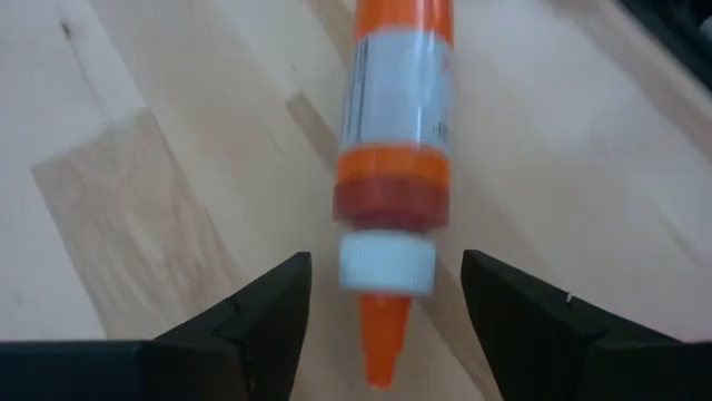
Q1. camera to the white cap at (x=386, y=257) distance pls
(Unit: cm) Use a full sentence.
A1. In this image, the depth of the white cap at (x=386, y=257) is roughly 9.4 centimeters.

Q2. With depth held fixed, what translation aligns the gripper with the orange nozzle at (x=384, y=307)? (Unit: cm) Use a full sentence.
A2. Centering the claw on the orange nozzle means moving it 0.3 centimeters left and 0.2 centimeters down.

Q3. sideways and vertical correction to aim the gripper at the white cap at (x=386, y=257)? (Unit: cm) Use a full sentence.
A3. Before approaching the white cap at (x=386, y=257), the arm must first move 0.3 centimeters left and 1.0 centimeters up.

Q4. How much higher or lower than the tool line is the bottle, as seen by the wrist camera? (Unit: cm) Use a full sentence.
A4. To bring the jaws onto the bottle vertically in the wrist view, the gripper should travel 2.6 centimeters up.

